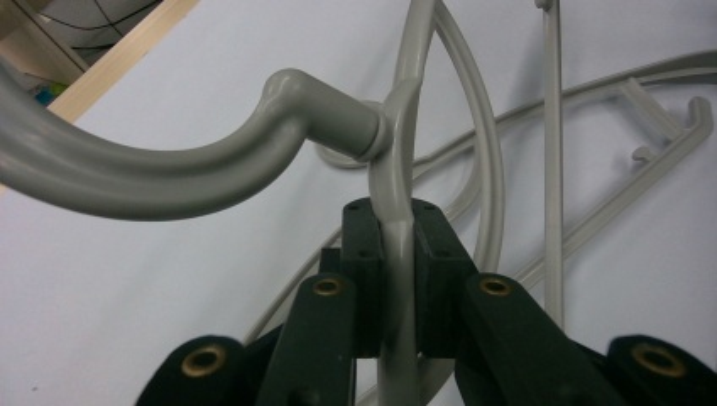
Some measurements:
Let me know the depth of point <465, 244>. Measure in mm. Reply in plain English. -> The camera is 219mm from point <465, 244>.
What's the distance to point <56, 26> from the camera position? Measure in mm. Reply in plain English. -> 1523mm from the camera.
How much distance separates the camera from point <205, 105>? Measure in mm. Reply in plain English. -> It's 326mm away.
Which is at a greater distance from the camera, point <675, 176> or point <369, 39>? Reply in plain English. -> Point <369, 39> is the farther one.
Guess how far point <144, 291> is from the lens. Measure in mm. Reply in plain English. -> Depth: 241mm.
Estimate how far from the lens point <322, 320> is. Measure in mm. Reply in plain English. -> About 61mm.
